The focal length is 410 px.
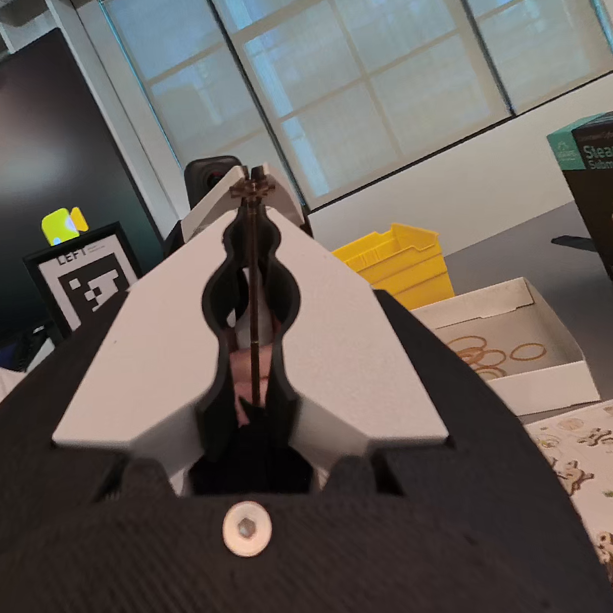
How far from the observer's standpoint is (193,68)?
2670 millimetres

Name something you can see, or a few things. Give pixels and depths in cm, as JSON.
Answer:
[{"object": "yellow bin", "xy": [399, 259], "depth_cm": 54.2}]

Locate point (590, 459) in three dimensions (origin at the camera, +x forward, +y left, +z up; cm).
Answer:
(29.0, -16.8, -8.8)

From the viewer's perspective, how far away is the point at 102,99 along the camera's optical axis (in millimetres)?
2350

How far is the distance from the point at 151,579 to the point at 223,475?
0.542ft

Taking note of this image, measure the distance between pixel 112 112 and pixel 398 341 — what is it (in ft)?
9.845

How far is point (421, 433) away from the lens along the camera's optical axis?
0.072 m

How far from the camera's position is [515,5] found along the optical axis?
8.810 ft

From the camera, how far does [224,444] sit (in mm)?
80

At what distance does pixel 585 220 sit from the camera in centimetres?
45.4

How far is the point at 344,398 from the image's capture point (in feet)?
0.246

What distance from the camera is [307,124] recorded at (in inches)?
111.19

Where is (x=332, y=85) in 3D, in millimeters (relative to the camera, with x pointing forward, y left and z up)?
(2759, -173, 1593)

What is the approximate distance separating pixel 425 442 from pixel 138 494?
44mm

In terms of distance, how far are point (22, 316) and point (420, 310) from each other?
5.354ft
